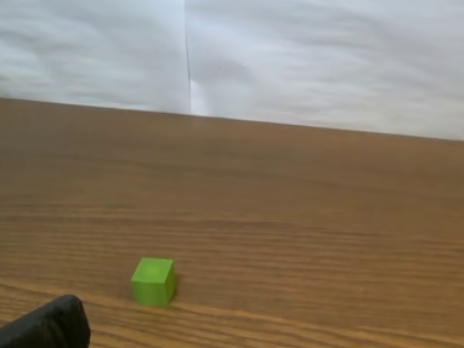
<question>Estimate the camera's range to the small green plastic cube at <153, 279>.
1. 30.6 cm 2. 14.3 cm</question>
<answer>1</answer>
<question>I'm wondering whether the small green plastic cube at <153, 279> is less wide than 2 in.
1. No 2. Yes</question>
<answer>2</answer>
